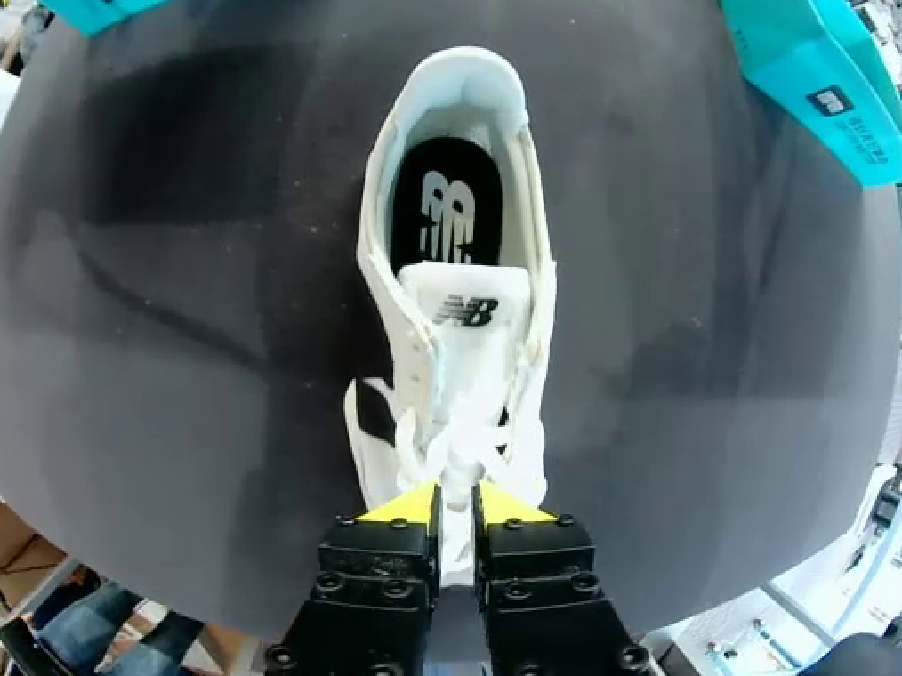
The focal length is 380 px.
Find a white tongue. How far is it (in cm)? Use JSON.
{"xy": [477, 306], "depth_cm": 12.9}
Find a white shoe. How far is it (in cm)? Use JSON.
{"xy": [454, 246], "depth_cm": 19.0}
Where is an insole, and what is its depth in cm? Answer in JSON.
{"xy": [451, 191], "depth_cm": 18.3}
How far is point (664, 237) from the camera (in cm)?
24.9
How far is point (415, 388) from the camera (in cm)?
13.1
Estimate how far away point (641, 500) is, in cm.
27.5
